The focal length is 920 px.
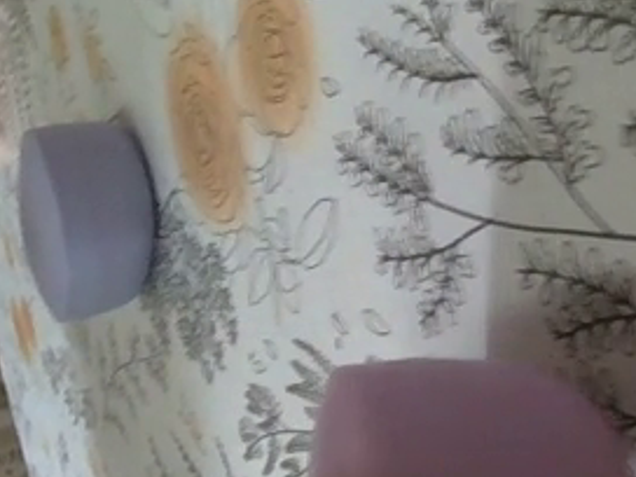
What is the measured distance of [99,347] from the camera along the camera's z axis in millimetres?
339

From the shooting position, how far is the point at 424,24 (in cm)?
11.3

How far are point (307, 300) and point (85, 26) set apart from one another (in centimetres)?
13.0

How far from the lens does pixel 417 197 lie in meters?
0.124

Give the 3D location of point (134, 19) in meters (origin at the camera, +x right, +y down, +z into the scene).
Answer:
(-0.042, -0.051, 0.217)

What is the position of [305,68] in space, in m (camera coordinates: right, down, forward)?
(-0.002, -0.027, 0.145)

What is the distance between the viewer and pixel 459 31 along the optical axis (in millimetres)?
107

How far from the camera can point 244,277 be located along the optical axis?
0.190 m

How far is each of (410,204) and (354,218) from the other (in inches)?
0.67

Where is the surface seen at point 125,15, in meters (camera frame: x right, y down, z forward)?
(-0.045, -0.053, 0.224)

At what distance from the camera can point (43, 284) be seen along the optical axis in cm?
25.2

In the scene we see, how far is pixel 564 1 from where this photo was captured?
0.296 ft

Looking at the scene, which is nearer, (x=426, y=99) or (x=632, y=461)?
(x=632, y=461)

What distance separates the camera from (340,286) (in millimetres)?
152

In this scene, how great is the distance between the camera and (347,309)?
0.497ft

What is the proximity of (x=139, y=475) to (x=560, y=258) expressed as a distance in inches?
10.13

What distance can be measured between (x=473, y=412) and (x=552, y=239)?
24 mm

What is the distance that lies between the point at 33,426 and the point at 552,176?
51.2 cm

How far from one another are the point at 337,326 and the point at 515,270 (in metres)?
0.053
